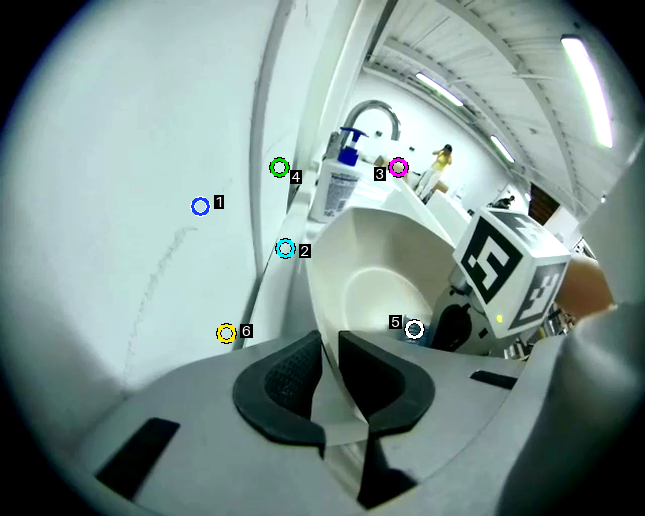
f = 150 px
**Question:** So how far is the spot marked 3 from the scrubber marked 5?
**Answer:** They're about 2807 mm apart.

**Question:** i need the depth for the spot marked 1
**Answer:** Estimated at 46 mm.

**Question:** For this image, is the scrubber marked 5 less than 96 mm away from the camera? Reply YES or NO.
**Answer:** NO

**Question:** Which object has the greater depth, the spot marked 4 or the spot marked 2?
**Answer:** That would be the spot marked 2.

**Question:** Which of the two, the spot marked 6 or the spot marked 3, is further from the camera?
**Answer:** Farther: the spot marked 3

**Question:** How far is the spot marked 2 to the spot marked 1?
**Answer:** approx 131 mm

